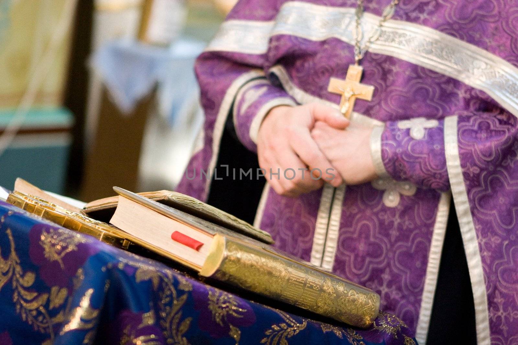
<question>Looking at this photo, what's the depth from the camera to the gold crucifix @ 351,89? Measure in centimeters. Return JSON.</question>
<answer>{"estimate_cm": 134.2}</answer>
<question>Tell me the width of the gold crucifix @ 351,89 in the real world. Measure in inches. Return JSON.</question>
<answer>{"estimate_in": 2.7}</answer>
